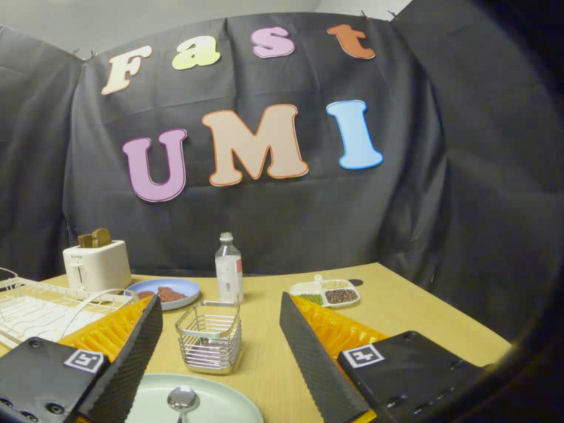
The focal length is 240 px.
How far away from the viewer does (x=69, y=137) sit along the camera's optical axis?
778 millimetres

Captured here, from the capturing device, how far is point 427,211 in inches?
29.32

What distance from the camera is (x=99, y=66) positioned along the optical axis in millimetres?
781

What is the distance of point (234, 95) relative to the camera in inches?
31.55

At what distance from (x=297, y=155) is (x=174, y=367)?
2.487 feet

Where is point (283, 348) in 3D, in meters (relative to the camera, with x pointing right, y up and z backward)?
(0.018, -0.256, -0.340)

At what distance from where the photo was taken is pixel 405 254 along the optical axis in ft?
2.509

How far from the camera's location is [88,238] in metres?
0.496

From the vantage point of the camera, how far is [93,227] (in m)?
0.798

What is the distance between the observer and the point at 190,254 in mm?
836

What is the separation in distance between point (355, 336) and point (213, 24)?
1312 millimetres

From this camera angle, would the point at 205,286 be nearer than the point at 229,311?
No

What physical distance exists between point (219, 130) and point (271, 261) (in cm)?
56.5

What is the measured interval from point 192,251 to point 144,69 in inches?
38.26

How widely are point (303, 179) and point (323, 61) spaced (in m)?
0.570

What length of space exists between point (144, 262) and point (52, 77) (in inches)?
46.12

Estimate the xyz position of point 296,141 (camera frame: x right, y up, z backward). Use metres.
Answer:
(0.059, 0.273, -0.805)

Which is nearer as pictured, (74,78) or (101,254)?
(101,254)

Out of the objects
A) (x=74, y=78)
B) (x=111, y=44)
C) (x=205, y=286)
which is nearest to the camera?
(x=205, y=286)

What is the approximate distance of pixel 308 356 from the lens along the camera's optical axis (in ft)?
0.307

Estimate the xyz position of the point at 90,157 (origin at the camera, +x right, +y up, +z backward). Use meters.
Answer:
(-0.815, 0.276, -0.784)

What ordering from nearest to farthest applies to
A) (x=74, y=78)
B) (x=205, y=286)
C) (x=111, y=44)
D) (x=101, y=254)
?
(x=101, y=254) → (x=205, y=286) → (x=74, y=78) → (x=111, y=44)
